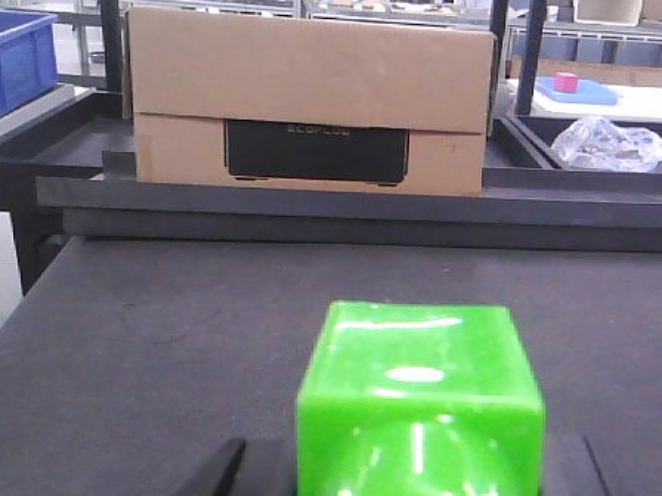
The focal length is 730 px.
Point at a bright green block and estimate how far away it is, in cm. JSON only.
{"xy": [420, 405], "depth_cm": 8.8}
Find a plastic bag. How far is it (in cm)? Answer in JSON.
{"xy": [593, 143], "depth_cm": 167.5}
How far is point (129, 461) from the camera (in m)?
0.56
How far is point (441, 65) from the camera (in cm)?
91.6
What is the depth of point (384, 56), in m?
0.90
